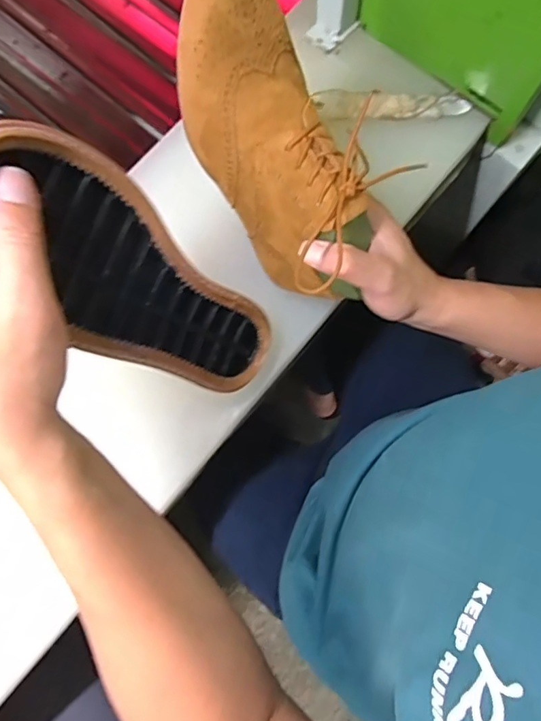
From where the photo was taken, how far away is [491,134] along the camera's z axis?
0.539m

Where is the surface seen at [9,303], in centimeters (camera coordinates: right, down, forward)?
(-11.6, -2.6, 24.5)

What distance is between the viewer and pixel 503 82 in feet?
1.588

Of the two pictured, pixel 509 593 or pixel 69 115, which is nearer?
pixel 509 593

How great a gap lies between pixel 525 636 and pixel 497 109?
0.476 meters

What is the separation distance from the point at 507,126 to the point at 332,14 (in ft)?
0.686

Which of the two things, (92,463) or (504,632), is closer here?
(504,632)

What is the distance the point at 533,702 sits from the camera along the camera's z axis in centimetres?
21.2

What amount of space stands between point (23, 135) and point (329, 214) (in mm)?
191

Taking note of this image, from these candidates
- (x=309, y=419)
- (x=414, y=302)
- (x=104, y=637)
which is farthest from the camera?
(x=309, y=419)

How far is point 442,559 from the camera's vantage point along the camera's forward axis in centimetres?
30.5

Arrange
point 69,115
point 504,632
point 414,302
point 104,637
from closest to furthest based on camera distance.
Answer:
point 504,632
point 104,637
point 414,302
point 69,115

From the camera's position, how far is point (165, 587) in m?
0.310

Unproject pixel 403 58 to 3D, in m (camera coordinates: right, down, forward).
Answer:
(0.138, -0.312, 0.537)

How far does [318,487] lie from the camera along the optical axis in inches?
21.48

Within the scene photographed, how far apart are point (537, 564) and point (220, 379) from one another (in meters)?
0.256

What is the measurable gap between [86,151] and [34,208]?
52 mm

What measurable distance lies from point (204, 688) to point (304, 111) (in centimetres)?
35.4

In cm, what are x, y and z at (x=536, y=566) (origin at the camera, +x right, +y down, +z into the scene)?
(12.3, 9.5, 24.5)

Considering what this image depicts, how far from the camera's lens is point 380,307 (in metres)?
0.415

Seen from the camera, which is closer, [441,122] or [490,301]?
[490,301]

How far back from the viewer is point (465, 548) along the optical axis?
0.956 feet

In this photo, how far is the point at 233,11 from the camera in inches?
12.31
